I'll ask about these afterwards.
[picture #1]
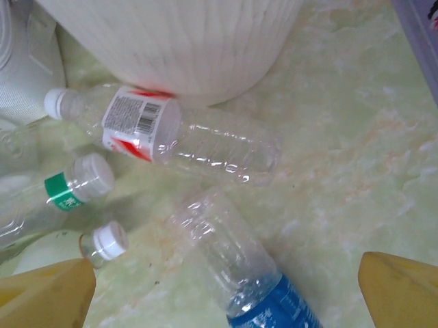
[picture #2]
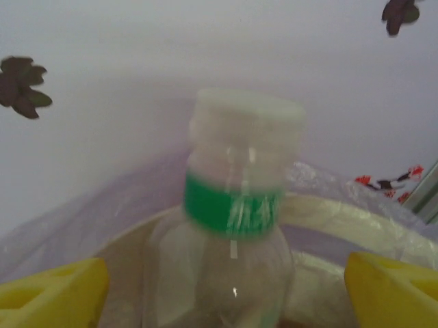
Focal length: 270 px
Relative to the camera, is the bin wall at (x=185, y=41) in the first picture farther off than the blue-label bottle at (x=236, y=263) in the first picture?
no
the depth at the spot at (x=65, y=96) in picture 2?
roughly 7.0 inches
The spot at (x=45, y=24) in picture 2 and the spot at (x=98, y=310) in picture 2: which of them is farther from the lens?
the spot at (x=45, y=24) in picture 2
